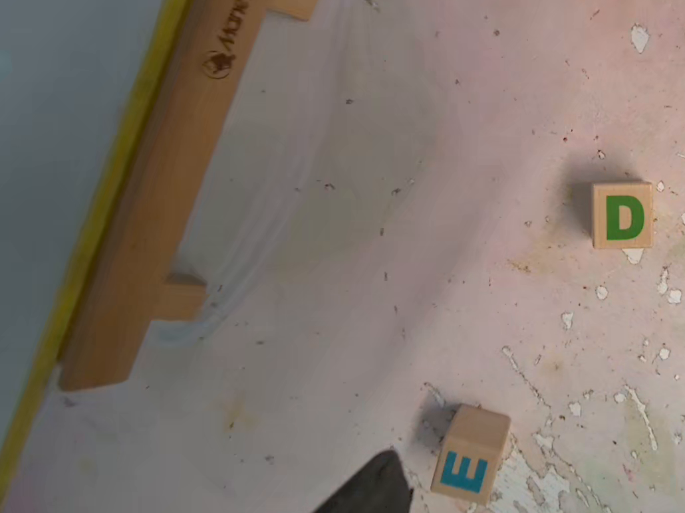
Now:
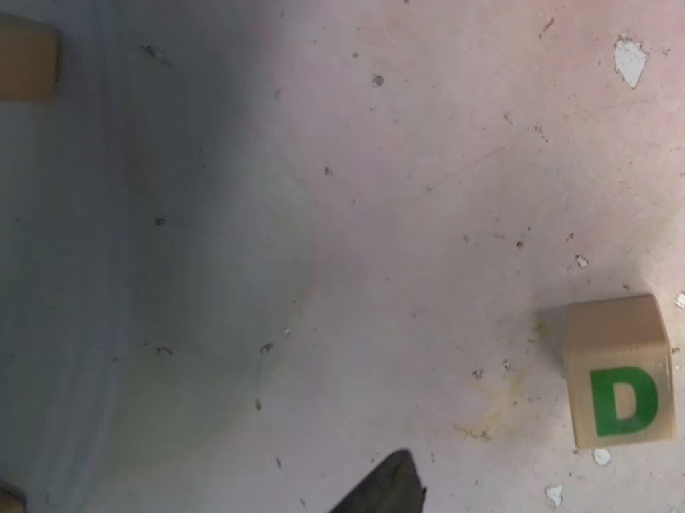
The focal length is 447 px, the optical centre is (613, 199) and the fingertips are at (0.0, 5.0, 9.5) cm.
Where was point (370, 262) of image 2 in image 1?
[472, 141]
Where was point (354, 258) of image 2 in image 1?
[463, 138]
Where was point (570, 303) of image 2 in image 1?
[591, 181]
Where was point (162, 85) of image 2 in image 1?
[372, 21]
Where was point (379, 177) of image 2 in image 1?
[487, 89]
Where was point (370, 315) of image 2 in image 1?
[466, 176]
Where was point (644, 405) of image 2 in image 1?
[635, 223]
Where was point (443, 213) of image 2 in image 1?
[522, 115]
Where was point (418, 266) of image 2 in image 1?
[501, 146]
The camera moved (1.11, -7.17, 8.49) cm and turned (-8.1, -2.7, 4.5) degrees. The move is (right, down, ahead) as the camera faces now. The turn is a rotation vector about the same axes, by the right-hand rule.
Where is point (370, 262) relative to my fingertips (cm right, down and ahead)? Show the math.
Match in image 1: (472, 141)
Lens distortion: small
Corrected for the turn = (472, 141) rotated by (8.1, 2.7, -4.5) degrees = (485, 87)
Parallax in y = 87 − 262 = -175 px
Pixels from centre = 87 − 199 = -112 px
Depth = (focal length × move down − pixels from centre × move ahead) ÷ parallax = (447 × (-7.17) − (-112) × 8.49) ÷ (-175) = (-3204.99 − (-950.88)) ÷ (-175) = -2254.11 ÷ (-175) = 12.9 cm
Right of the camera = (x − centre x) × depth ÷ focal length = (370 − 613) × 12.9 ÷ 447 = -7.0 cm
Down from the camera = (y − centre y) × depth ÷ focal length = (262 − 199) × 12.9 ÷ 447 = 1.8 cm
Offset = (right, down, depth) − fingertips = (-7.0, 1.8, 12.9) − (0.0, 5.0, 9.5) = (-7.0, -3.2, 3.4) cm
Between the fingers? no
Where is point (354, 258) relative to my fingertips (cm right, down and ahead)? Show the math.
Match in image 1: (463, 138)
Lens distortion: small
Corrected for the turn = (463, 138) rotated by (8.1, 2.7, -4.5) degrees = (475, 85)
Parallax in y = 85 − 258 = -173 px
Pixels from centre = 85 − 199 = -114 px
Depth = (focal length × move down − pixels from centre × move ahead) ÷ parallax = (447 × (-7.17) − (-114) × 8.49) ÷ (-173) = (-3204.99 − (-967.86)) ÷ (-173) = -2237.13 ÷ (-173) = 12.9 cm
Right of the camera = (x − centre x) × depth ÷ focal length = (354 − 613) × 12.9 ÷ 447 = -7.5 cm
Down from the camera = (y − centre y) × depth ÷ focal length = (258 − 199) × 12.9 ÷ 447 = 1.7 cm
Offset = (right, down, depth) − fingertips = (-7.5, 1.7, 12.9) − (0.0, 5.0, 9.5) = (-7.5, -3.3, 3.4) cm
Between the fingers? no
